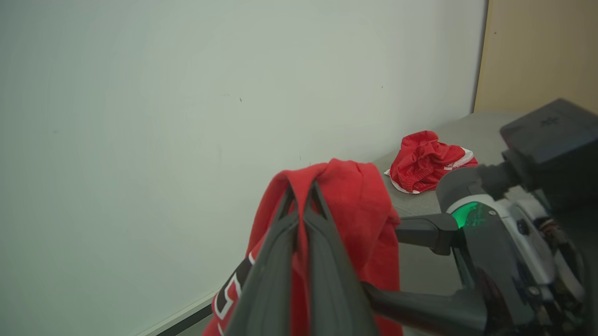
| farther from camera (the surface at (449, 62) vs the surface at (210, 186)) | The surface at (449, 62) |
| the beige panel depth (from camera) | 93.5 cm |
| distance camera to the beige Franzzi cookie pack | Not found |
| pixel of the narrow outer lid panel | Narrow outer lid panel not visible |
